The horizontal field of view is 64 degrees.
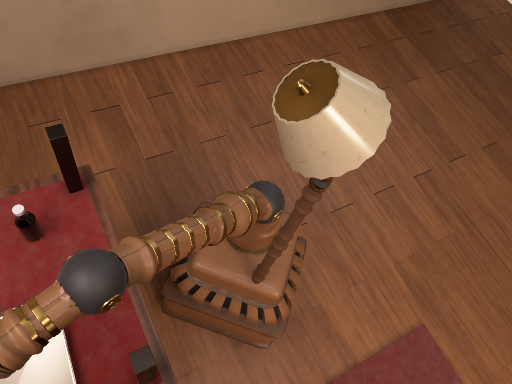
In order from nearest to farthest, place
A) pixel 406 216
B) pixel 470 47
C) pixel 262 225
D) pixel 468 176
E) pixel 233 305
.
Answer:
pixel 262 225 → pixel 233 305 → pixel 406 216 → pixel 468 176 → pixel 470 47

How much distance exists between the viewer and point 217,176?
99.26 inches

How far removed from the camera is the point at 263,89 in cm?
296.0

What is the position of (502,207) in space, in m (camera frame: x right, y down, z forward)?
(1.711, 0.108, 2.864)

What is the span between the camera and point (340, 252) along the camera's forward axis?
2.433 metres

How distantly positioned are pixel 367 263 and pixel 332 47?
1.837m

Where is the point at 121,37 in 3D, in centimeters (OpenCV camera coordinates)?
(-86.2, -99.0, 264.4)

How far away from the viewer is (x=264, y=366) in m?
2.034

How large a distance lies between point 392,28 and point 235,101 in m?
1.763

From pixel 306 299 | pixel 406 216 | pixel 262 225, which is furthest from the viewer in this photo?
pixel 406 216

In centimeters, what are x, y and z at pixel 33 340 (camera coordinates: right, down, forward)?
(-38.4, 25.6, 71.2)

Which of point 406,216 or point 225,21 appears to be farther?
point 225,21

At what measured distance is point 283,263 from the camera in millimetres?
1555

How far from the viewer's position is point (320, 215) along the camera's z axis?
2.532m

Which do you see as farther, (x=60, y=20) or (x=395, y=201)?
(x=395, y=201)

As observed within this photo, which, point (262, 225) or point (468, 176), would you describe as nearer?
point (262, 225)

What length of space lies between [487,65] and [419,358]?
2.749m

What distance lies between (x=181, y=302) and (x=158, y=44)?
1.860 meters

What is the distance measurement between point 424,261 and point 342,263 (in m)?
0.539

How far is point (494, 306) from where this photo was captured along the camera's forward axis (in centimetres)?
246.3

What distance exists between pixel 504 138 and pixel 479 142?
0.837ft

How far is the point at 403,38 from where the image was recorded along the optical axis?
360.2 centimetres

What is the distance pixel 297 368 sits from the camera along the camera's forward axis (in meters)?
2.061
